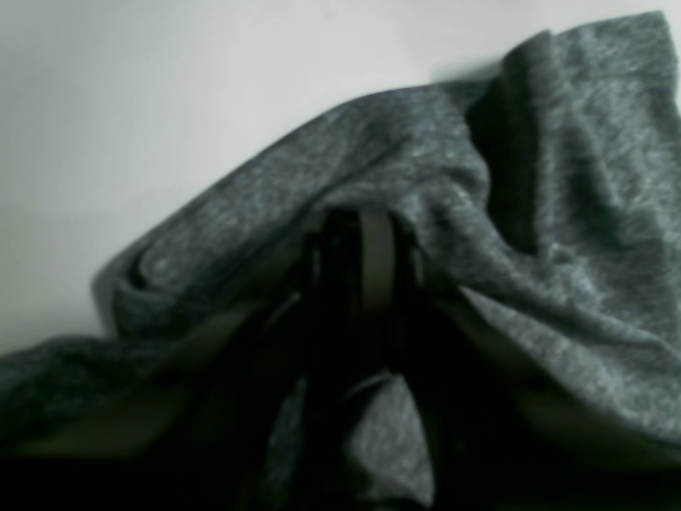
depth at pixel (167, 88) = 110 millimeters
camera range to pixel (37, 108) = 100 millimeters
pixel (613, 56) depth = 157 millimeters
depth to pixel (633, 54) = 159 millimeters
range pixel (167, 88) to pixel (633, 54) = 183 millimeters
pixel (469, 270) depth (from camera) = 124 millimeters
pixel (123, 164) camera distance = 106 millimeters
